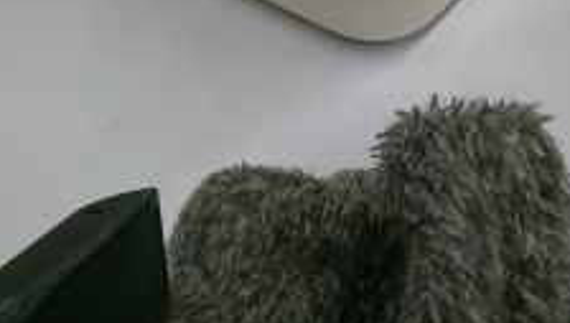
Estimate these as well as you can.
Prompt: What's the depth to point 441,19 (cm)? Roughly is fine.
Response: 23

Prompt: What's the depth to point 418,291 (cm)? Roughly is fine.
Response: 8

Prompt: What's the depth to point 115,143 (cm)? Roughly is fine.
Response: 21

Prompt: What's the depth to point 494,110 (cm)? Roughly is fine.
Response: 10

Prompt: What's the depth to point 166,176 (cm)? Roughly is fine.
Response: 20

